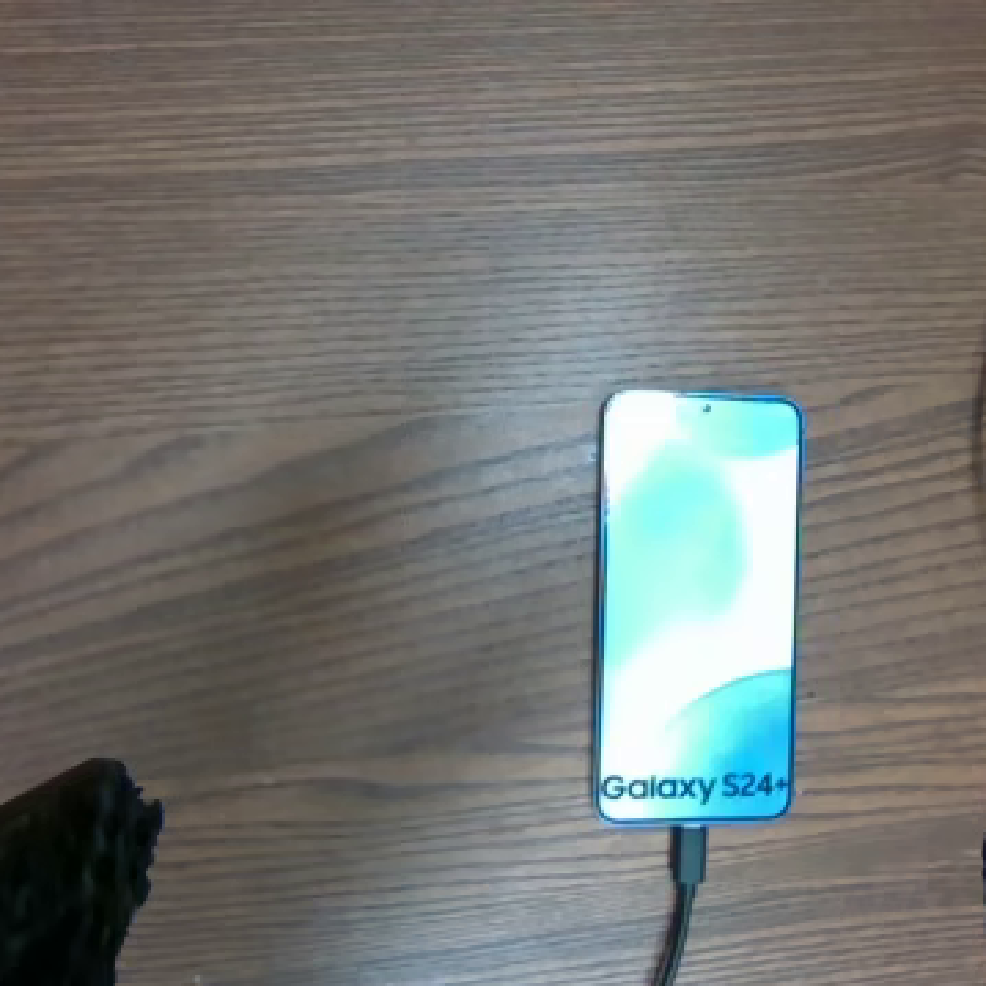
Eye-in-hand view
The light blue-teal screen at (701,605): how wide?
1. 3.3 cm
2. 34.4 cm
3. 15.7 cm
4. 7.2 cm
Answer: 4.
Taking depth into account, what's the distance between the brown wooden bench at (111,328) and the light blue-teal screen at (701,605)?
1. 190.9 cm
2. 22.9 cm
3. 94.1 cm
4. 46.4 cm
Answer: 2.
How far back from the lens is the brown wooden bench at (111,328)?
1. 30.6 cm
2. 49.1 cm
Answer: 1.
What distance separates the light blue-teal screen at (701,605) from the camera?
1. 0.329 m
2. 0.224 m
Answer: 1.
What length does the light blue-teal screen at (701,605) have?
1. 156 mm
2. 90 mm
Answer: 1.
